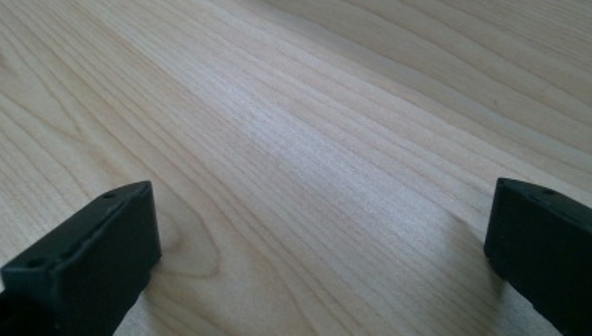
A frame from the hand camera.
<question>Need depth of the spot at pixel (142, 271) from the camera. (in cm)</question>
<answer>7.5 cm</answer>
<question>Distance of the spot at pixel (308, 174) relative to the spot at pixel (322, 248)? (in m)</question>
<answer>0.024 m</answer>
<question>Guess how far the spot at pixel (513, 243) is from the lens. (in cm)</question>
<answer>7.6 cm</answer>
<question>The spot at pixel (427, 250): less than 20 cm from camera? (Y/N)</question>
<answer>Y</answer>
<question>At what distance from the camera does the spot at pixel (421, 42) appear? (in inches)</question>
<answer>5.3 in</answer>
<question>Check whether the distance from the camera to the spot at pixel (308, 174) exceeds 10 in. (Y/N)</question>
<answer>N</answer>
